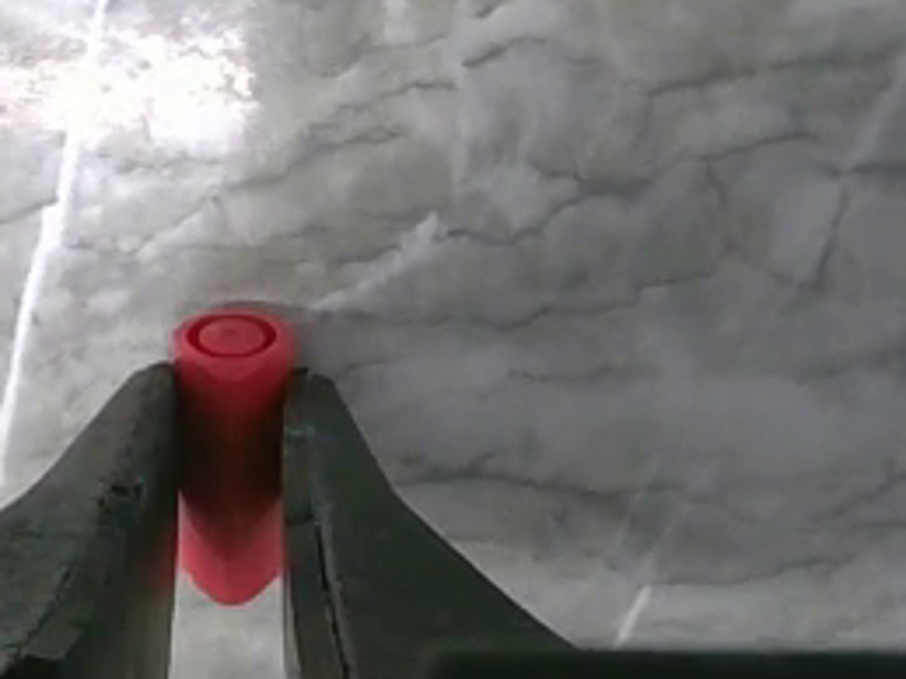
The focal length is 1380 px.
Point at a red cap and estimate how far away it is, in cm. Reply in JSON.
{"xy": [232, 351], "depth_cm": 14.3}
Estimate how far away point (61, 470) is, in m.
0.11
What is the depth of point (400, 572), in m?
0.09
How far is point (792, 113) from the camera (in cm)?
13.0
